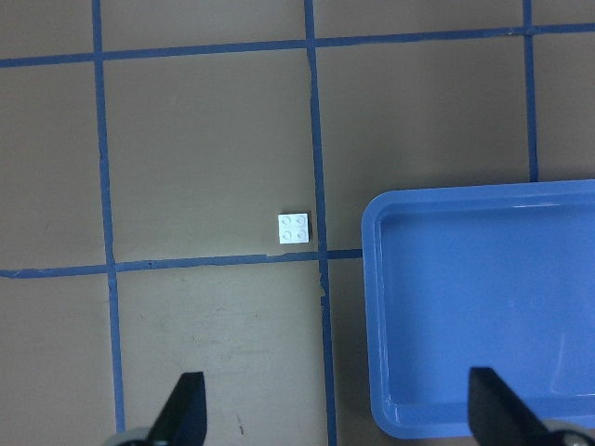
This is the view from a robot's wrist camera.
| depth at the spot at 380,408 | 457 mm |
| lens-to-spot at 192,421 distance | 130 mm |
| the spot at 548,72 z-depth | 483 mm |
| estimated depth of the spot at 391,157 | 486 mm |
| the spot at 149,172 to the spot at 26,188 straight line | 142 mm |
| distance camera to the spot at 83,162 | 490 mm |
